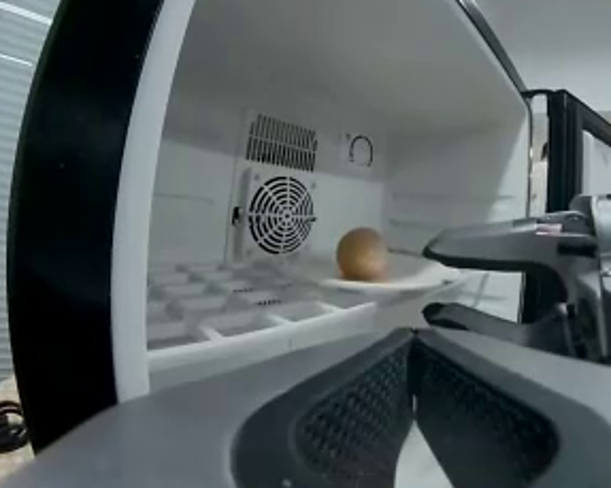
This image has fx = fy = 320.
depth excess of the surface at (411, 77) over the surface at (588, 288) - 14.9 centimeters.
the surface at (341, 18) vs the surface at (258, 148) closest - The surface at (341, 18).
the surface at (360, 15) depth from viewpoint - 17.3 centimeters.
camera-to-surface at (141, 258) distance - 7.6 centimeters.
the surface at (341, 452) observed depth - 8.2 centimeters.
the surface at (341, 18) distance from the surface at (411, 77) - 10.7 centimeters.
